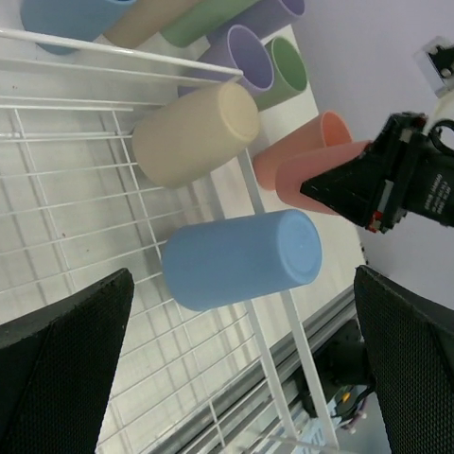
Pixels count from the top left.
### If you scanned the image starting at its right edge, which would you reach last, the pink cup at pixel (309, 165) or the purple cup at pixel (240, 49)?
the purple cup

### If a pointer landed on the purple cup at pixel (240, 49) when it was meant for the pink cup at pixel (309, 165), which direction would correct it, right or left?
right

### Treated as a south-up map, would the pink cup at pixel (309, 165) lie to the south of the purple cup at pixel (240, 49)?
no

